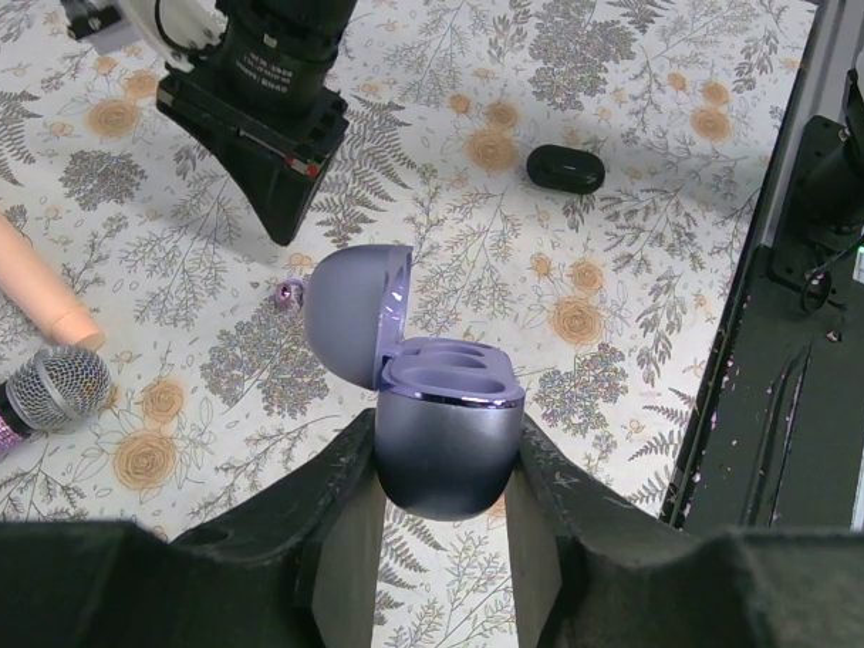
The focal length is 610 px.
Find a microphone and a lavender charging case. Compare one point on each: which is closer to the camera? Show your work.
Microphone: pixel (54, 391), depth ≈ 36.7 cm
Lavender charging case: pixel (444, 380), depth ≈ 10.9 cm
Compare the depths: 10.9 < 36.7
Answer: lavender charging case
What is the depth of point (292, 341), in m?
0.45
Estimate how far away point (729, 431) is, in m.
0.46
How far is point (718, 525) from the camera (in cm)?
43.6
